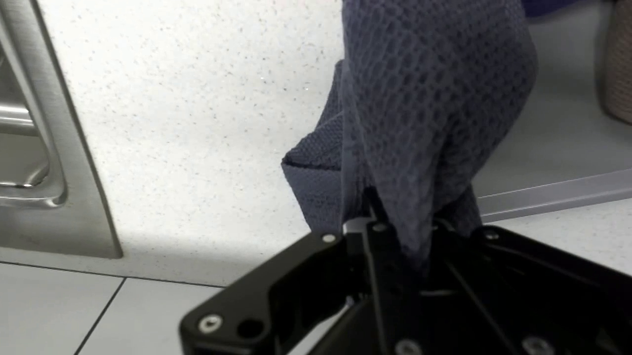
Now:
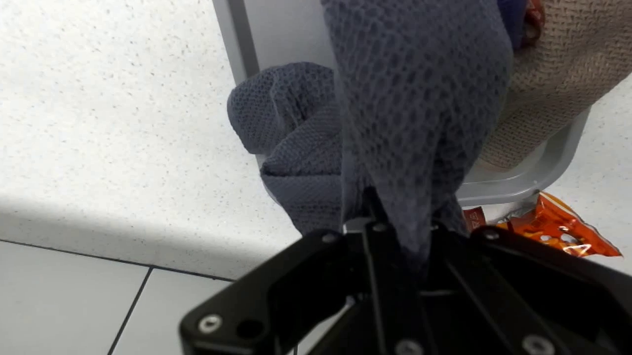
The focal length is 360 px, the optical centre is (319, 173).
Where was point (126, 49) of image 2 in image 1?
[258, 67]
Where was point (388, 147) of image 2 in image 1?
moved
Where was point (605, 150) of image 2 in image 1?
out of view
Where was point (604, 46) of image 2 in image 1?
out of view
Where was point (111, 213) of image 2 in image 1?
[241, 242]
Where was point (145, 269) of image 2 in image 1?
hidden
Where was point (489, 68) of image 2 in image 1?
moved
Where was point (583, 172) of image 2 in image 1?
out of view
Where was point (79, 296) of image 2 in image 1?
hidden
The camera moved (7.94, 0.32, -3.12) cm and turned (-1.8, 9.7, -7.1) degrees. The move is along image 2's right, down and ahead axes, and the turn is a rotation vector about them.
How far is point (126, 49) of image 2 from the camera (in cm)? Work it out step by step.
Match in image 1: (258, 67)
Lens distortion: small
Without the rotation = (258, 67) rotated by (1.8, -9.7, 7.1) degrees = (207, 39)
Shift in x = 207 - 126 = 81 px
Pixels from centre = 207 - 319 = -112 px
Depth = (focal length * move right - pixels from centre * move ahead) / shift = (360 * 7.94 - (-112) * (-3.12)) / 81 = (2858.4 - 349.44) / 81 = 2508.96 / 81 = 31.0 cm
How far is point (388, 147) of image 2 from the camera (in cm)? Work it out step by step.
Match in image 1: it moved, so can't triangulate
Depth by eye ≈ 12.1 cm
